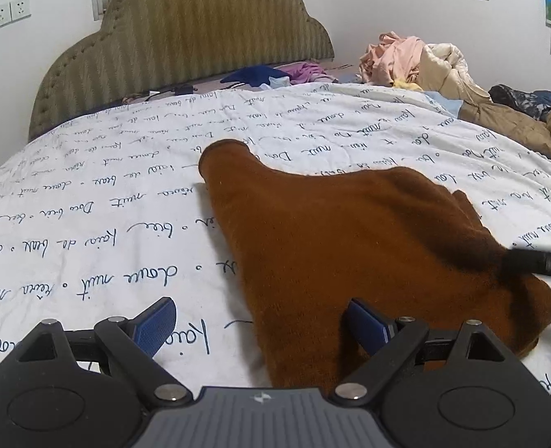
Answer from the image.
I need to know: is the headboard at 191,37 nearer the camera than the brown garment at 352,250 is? No
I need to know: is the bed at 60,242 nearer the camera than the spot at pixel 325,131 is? Yes
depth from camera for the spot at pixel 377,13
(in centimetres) Roughly 177.9 cm
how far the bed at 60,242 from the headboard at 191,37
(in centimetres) Roughly 133.0 cm
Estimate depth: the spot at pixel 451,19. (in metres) Roughly 1.478 m
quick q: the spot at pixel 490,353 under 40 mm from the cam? No
